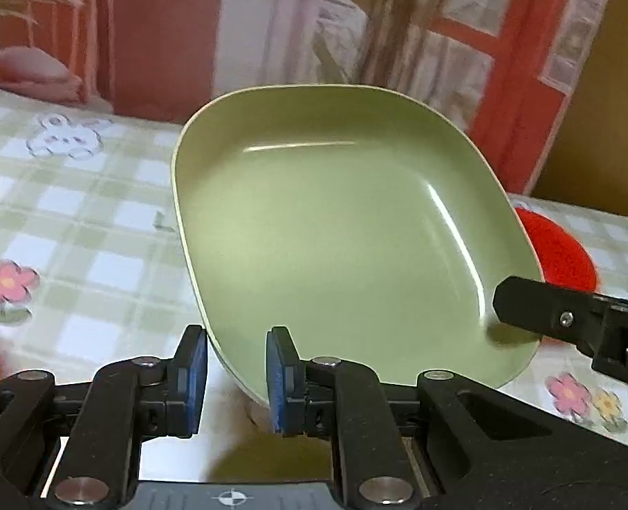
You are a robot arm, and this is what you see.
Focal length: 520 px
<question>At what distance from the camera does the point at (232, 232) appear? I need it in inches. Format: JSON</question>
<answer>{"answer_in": 8.0}</answer>
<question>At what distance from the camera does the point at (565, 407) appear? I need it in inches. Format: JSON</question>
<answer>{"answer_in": 12.4}</answer>
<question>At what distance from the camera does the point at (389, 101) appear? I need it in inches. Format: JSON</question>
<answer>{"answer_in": 9.3}</answer>
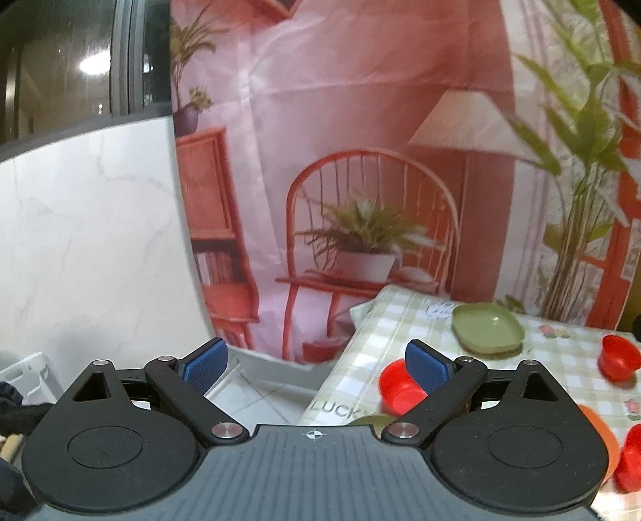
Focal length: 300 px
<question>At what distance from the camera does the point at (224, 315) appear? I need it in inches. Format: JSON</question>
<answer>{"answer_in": 36.0}</answer>
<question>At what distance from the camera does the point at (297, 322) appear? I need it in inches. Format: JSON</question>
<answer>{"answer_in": 31.8}</answer>
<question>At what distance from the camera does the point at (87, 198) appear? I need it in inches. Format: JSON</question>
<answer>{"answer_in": 26.5}</answer>
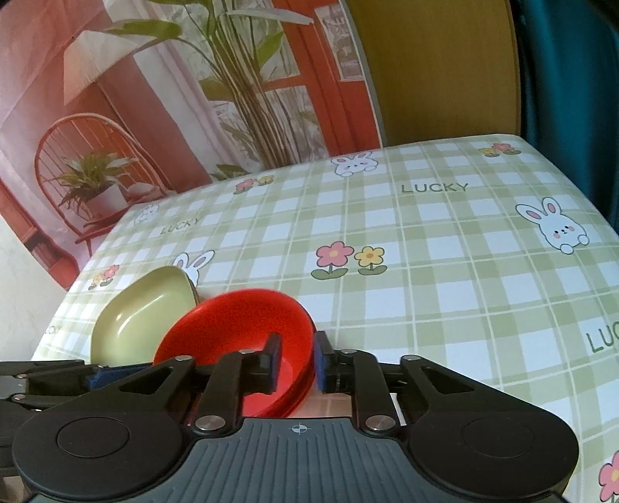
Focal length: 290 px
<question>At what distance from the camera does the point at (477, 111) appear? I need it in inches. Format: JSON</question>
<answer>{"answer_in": 16.8}</answer>
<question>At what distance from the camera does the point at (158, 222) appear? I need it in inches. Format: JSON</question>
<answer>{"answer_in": 21.1}</answer>
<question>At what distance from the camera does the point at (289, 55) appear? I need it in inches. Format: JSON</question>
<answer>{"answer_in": 16.1}</answer>
